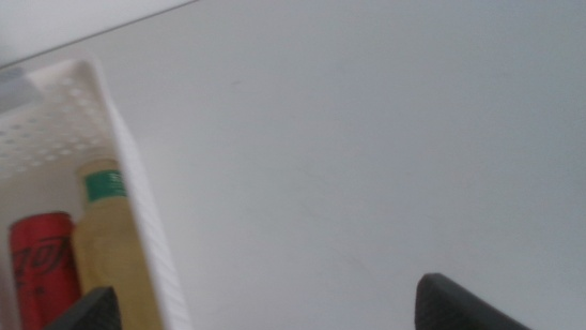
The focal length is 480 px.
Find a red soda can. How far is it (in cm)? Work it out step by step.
Position in the image: (46, 272)
Edges: (14, 279), (76, 272)
Span in the image = sqrt((76 - 14)^2 + (279 - 272)^2) = 62 px
Actual span: about 4.9 cm
Depth = focal length * actual span / span in the image = 480 * 4.9 / 62 = 37.9 cm
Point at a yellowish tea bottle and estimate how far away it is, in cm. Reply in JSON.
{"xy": [112, 267], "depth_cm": 37.7}
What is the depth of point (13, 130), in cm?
41.9
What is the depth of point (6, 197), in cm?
48.5
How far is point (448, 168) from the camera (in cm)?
46.9
